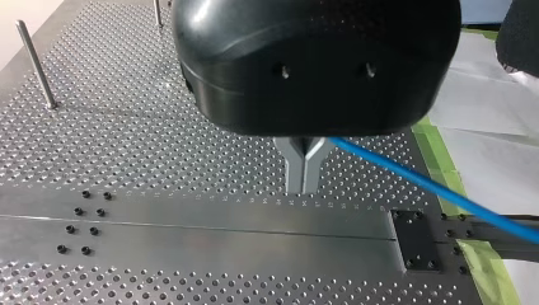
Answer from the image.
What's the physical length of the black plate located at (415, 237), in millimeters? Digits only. 95
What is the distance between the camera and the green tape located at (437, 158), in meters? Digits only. 0.680
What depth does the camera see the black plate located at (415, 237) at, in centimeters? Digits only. 55.4
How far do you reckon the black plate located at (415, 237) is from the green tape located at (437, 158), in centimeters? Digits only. 19.1
